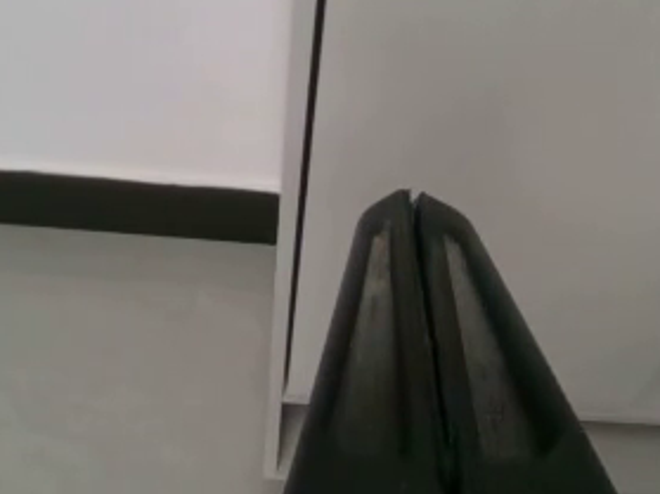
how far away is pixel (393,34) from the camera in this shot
12.4 in
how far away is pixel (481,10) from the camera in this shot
12.1 in
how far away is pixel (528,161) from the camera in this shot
14.4 in
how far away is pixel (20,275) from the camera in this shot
28.7 in
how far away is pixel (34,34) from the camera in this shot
24.7 in
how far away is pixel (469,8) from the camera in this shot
12.1 in
